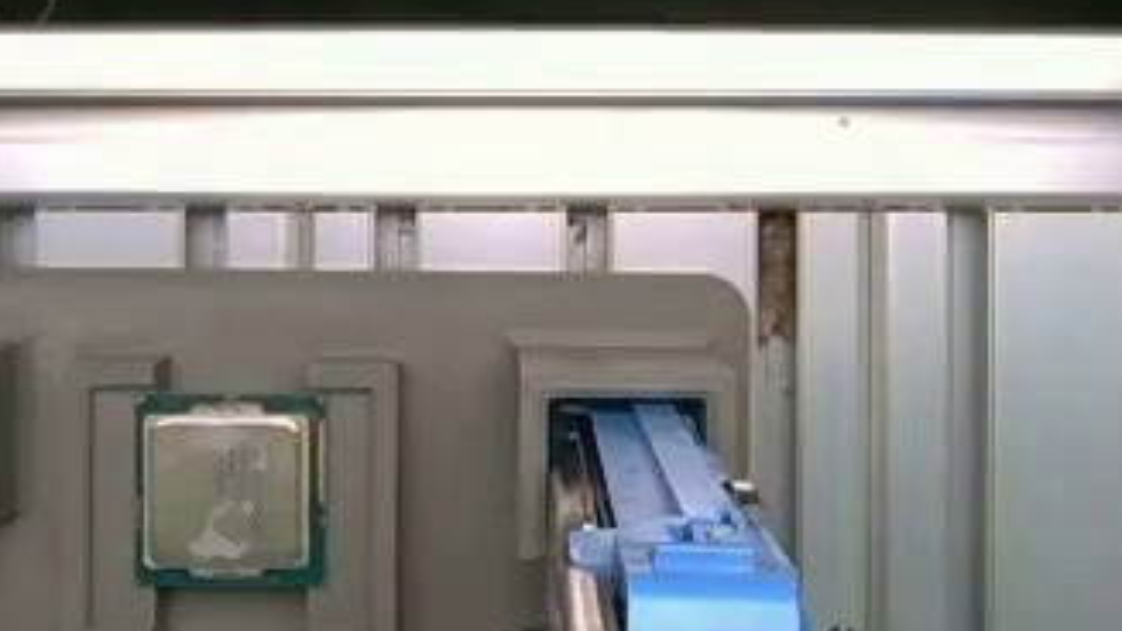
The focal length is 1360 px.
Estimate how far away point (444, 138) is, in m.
0.284
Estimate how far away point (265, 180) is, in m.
0.283
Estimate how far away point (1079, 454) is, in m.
0.285
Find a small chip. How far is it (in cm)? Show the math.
Pixel: (235, 505)
Endpoints: (233, 399), (233, 584)
Span in pixels = 584 − 399 = 185 px
Physical span ≈ 3.6 cm
Depth = focal length × physical span / span in pixels = 1360 × 3.6 / 185 = 26.5 cm
